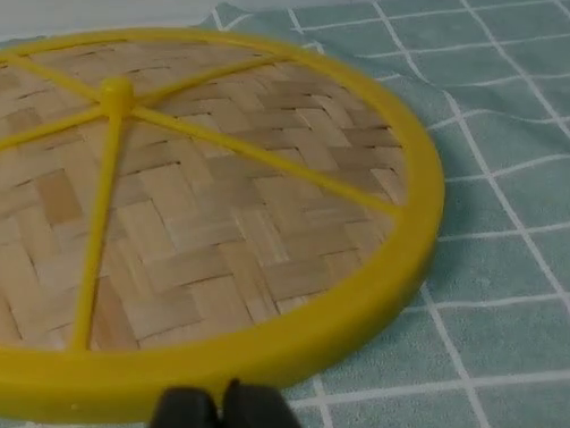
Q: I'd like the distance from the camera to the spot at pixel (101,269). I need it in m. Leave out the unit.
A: 0.331
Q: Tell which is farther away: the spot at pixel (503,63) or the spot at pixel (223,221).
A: spot at pixel (503,63)
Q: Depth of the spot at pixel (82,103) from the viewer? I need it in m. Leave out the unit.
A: 0.407
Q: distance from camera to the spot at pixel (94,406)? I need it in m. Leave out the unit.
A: 0.298
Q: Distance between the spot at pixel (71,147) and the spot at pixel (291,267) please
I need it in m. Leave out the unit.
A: 0.102
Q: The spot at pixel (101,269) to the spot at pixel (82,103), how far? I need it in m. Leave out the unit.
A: 0.101
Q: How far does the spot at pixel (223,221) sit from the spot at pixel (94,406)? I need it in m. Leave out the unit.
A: 0.085
